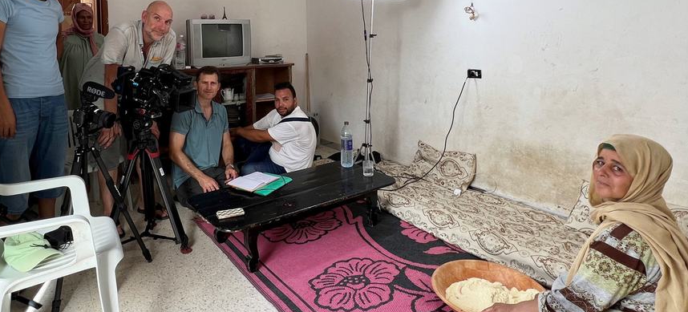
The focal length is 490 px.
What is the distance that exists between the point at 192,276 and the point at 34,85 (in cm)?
123

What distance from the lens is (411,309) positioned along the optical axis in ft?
7.11

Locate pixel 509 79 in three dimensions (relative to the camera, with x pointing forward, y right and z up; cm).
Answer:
(336, 113, 53)

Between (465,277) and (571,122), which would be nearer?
(465,277)

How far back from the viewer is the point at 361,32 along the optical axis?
14.9 feet

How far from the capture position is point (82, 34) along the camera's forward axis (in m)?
3.38

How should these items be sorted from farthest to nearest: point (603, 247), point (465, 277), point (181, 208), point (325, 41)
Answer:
point (325, 41), point (181, 208), point (465, 277), point (603, 247)

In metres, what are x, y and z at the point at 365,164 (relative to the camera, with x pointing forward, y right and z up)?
(3.09, 0.13, -0.05)

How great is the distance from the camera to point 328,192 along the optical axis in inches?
109

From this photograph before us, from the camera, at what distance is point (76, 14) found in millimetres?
3375

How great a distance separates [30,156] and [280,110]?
1.47 m

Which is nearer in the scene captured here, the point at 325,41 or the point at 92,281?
the point at 92,281

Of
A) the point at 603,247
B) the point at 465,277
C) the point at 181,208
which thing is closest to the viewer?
the point at 603,247

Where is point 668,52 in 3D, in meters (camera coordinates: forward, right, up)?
(2.61, 1.70, 0.54)

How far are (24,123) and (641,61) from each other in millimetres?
3244

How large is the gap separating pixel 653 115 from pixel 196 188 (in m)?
2.65

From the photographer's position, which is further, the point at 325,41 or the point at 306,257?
the point at 325,41

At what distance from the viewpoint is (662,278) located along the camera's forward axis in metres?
1.31

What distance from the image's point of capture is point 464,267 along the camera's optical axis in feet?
7.58

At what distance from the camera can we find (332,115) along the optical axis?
5.11m

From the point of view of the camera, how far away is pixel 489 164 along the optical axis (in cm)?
358

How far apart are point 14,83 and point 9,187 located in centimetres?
67

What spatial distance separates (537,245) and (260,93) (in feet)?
10.4
